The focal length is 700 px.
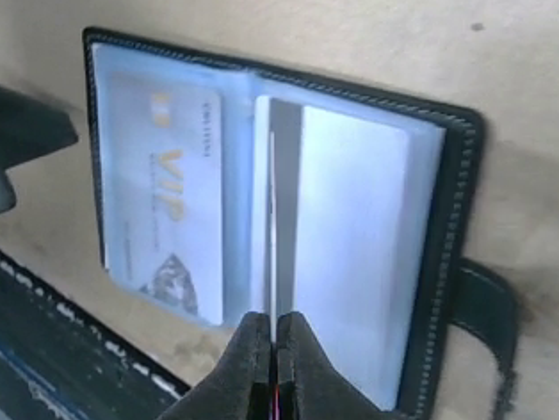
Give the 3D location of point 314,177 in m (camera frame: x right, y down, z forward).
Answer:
(0.010, -0.010, 0.209)

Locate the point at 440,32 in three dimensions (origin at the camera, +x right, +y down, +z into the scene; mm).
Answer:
(41, -45, 181)

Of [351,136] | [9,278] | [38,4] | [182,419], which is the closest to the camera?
[182,419]

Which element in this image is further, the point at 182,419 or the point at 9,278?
the point at 9,278

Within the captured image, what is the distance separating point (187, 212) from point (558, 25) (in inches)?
5.31

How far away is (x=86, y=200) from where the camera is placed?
30.8cm

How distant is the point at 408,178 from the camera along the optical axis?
0.19 meters

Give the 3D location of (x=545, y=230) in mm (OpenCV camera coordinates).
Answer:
(68, 5, 177)

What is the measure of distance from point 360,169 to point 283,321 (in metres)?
0.07

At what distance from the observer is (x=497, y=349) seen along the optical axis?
0.19 meters

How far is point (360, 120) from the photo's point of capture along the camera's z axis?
7.65 inches

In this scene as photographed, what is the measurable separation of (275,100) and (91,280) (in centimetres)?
15.7

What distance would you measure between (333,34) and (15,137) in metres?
0.13

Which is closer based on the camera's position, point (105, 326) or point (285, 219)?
point (285, 219)

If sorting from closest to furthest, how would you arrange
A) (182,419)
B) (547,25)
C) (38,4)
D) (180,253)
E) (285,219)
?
(182,419) < (547,25) < (285,219) < (180,253) < (38,4)

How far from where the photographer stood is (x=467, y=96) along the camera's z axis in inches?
7.14

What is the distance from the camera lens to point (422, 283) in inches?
7.85

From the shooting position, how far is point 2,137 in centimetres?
26.2

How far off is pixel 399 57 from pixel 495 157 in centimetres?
3.7

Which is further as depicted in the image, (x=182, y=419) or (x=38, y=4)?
(x=38, y=4)

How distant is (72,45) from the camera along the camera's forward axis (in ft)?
0.92

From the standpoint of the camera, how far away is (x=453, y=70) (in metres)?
0.18
